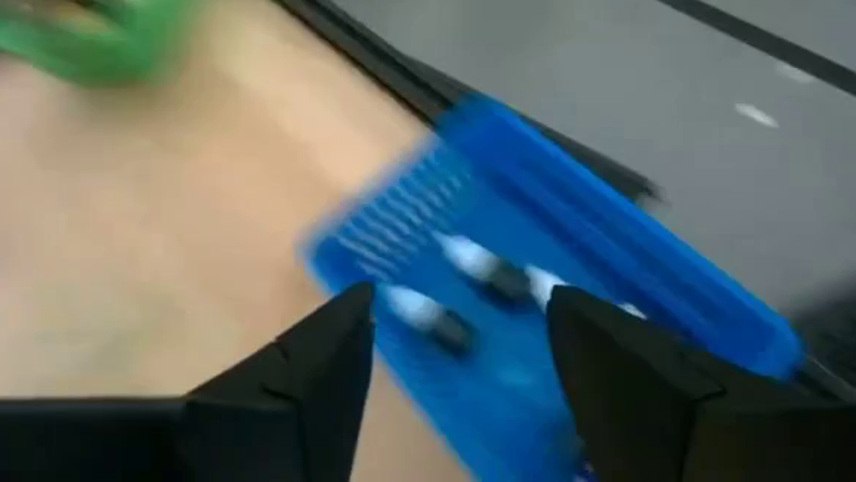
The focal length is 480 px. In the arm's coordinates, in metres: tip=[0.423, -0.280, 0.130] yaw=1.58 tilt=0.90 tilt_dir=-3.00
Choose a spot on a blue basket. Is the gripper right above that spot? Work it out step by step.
Blue basket: at (491, 187)
Spot straight below the gripper: (481, 395)
Error right in the picture ~ 0.013 m
Error up in the picture ~ 0.100 m
Picture right, in the arm's axes = (cos(yaw), sin(yaw)) = (cos(1.58), sin(1.58)) = (-0.009, 1.000)
Picture up, in the arm's axes = (-sin(yaw), cos(yaw)) = (-1.000, -0.009)
Move = error right * picture right + error up * picture up = 0.013 * (-0.009, 1.000) + 0.100 * (-1.000, -0.009) = (-0.100, 0.012) m
Goal = tip + move = (0.423, -0.280) + (-0.100, 0.012) = (0.323, -0.268) m
Distance to move = sqrt((-0.100)**2 + 0.012**2) = 0.101 m
Lined up (within 0.02 m)? 0.101 >= 0.02, so no
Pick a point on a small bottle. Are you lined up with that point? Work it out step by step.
Small bottle: at (429, 318)
Spot straight below the gripper: (481, 395)
Error right in the picture ~ -0.021 m
Error up in the picture ~ 0.031 m
Picture right, in the arm's axes = (cos(yaw), sin(yaw)) = (cos(1.58), sin(1.58)) = (-0.009, 1.000)
Picture up, in the arm's axes = (-sin(yaw), cos(yaw)) = (-1.000, -0.009)
Move = error right * picture right + error up * picture up = -0.021 * (-0.009, 1.000) + 0.031 * (-1.000, -0.009) = (-0.031, -0.021) m
Goal = tip + move = (0.423, -0.280) + (-0.031, -0.021) = (0.392, -0.301) m
Distance to move = sqrt((-0.031)**2 + (-0.021)**2) = 0.037 m
Lined up (within 0.02 m)? 0.037 >= 0.02, so no
